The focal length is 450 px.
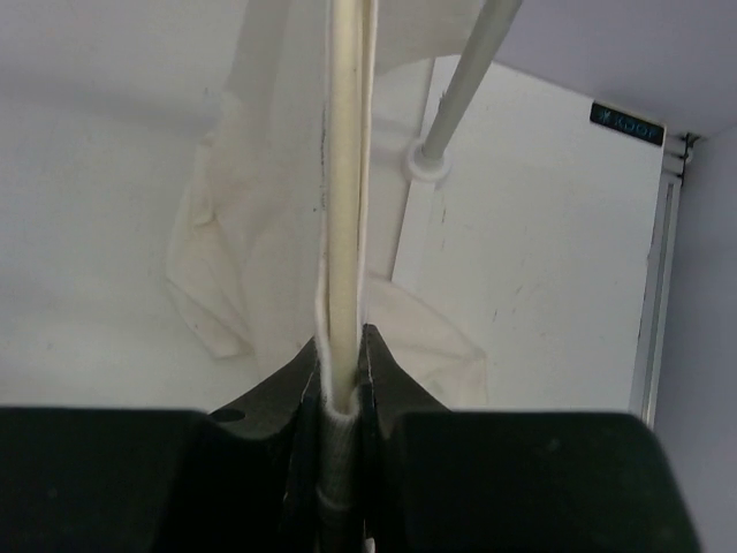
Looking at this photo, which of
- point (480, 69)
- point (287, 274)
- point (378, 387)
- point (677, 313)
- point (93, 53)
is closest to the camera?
point (378, 387)

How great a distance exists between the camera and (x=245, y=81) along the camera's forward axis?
49.9 centimetres

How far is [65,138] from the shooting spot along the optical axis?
0.501 metres

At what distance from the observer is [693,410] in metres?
0.536

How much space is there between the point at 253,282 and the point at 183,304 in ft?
0.305

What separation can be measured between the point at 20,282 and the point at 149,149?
0.645 feet

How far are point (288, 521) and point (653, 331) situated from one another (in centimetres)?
64.0

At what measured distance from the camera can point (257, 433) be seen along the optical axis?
2.38 inches

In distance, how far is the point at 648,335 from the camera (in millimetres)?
576

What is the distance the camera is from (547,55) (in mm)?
572

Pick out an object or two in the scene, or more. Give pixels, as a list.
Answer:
- pale hanger [349, 172]

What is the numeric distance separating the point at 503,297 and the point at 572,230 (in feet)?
0.435

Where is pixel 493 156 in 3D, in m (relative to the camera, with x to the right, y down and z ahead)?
(0.159, -0.162, 0.575)

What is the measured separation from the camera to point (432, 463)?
3.4 centimetres

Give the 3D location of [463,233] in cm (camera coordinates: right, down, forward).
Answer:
(11.5, -6.1, 55.0)

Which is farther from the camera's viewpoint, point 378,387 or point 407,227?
point 407,227

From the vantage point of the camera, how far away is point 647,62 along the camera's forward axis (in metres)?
0.543

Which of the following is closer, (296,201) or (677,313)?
(296,201)
